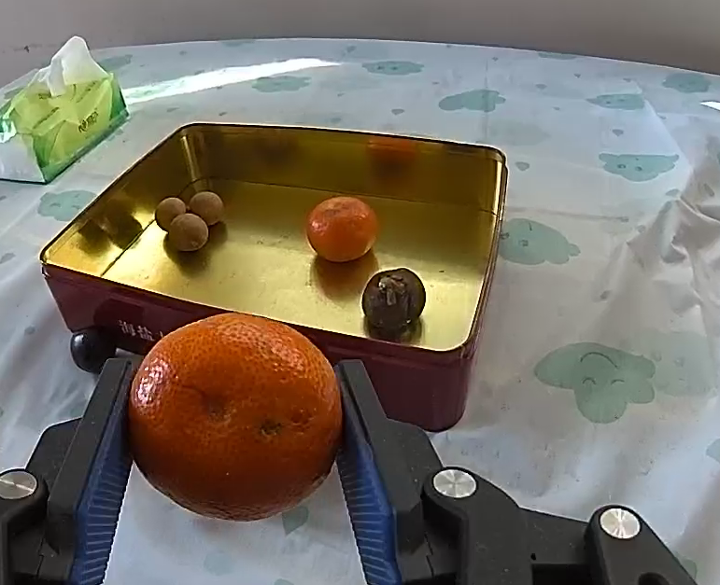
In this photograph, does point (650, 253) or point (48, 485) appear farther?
point (650, 253)

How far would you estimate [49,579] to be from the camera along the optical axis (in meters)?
0.060

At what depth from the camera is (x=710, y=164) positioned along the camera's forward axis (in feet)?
1.306

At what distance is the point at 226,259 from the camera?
14.09 inches

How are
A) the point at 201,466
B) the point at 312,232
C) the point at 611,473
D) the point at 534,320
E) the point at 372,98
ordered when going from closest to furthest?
1. the point at 201,466
2. the point at 611,473
3. the point at 534,320
4. the point at 312,232
5. the point at 372,98

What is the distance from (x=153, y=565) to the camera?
8.15 inches

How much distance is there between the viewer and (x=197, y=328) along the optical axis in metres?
0.107

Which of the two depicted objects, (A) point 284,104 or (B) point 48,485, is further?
(A) point 284,104

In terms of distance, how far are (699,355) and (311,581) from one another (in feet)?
0.741

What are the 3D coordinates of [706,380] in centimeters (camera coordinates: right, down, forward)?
(18.5, 5.0, 26.1)

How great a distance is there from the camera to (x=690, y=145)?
412 mm

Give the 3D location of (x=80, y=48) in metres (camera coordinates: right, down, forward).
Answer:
(-0.253, -0.227, 0.452)

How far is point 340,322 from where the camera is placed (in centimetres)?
31.4

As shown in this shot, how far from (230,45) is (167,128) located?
24.1cm

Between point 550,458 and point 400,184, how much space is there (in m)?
0.215

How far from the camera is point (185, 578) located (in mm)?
203

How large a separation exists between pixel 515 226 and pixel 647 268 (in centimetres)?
9.4

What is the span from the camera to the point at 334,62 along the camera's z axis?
0.617 meters

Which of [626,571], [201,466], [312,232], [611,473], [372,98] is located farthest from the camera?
[372,98]

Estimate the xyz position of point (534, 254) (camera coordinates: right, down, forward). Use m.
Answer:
(0.110, -0.021, 0.348)

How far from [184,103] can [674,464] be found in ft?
1.782

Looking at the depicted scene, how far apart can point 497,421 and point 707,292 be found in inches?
6.56
